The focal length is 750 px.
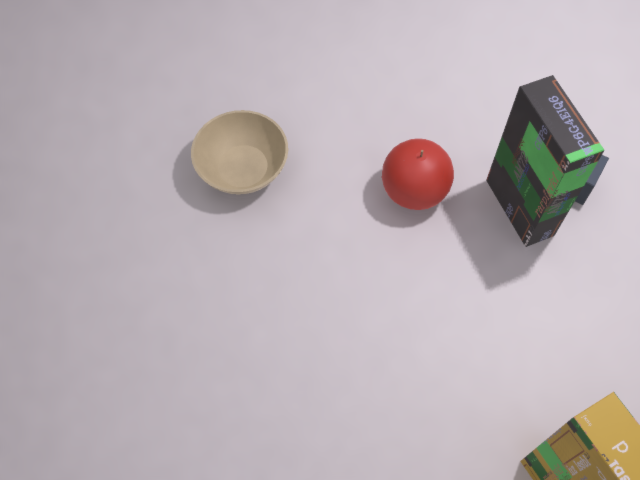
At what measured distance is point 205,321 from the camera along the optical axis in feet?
2.621

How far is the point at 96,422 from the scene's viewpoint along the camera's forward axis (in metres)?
0.752

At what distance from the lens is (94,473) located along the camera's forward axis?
730mm

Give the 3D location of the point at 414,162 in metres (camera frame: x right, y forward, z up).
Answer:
(0.100, 0.800, 0.082)

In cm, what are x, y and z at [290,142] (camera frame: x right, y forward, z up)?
(-3.5, 90.0, 11.6)

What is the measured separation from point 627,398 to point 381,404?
247 mm

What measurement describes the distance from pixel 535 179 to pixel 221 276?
1.132ft

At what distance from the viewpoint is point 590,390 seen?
0.760 meters

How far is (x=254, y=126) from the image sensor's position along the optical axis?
88.4 cm

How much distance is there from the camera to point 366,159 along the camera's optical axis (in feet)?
2.912

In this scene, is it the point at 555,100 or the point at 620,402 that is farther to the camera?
the point at 555,100

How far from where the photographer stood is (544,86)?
0.717m

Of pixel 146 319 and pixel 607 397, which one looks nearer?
pixel 607 397

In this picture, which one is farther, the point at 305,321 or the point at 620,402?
the point at 305,321

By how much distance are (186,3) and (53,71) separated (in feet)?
0.640

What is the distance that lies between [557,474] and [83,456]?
44.6cm

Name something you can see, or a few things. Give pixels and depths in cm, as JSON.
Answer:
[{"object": "box", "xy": [542, 160], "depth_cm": 72.5}]

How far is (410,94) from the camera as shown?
92.9cm
